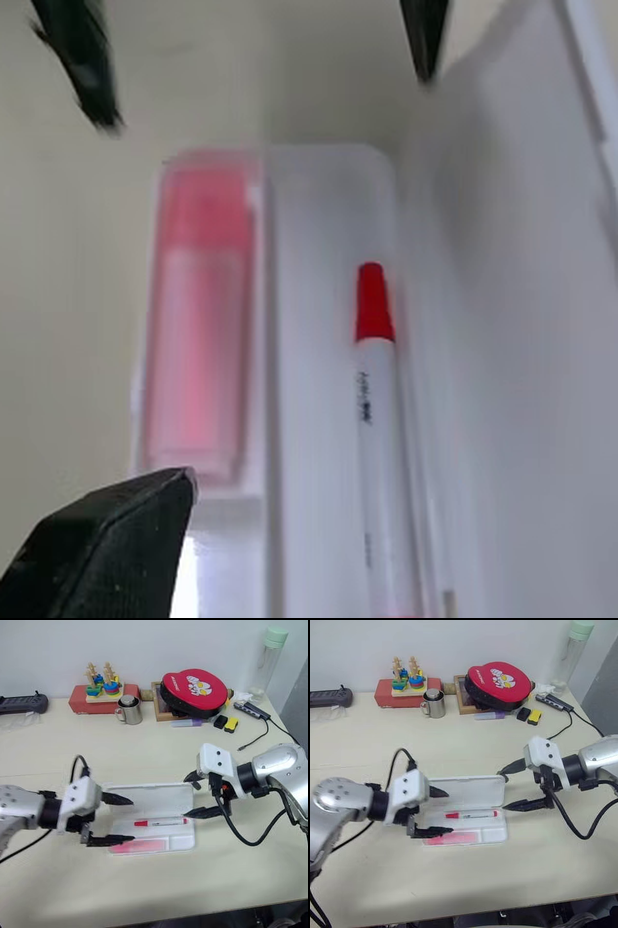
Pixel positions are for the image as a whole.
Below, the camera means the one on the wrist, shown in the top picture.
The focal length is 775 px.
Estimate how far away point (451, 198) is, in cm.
25.4
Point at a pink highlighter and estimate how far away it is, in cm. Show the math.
Pixel: (198, 348)
Endpoints: (150, 316), (252, 322)
Apparent span = √((252 - 150)² + (322 - 316)²) = 102 px
Physical span ≈ 3.4 cm
Distance from the camera = focal length · physical span / apparent span = 775 · 3.4 / 102 = 25.8 cm
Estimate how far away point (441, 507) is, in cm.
22.4
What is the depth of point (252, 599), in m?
0.217
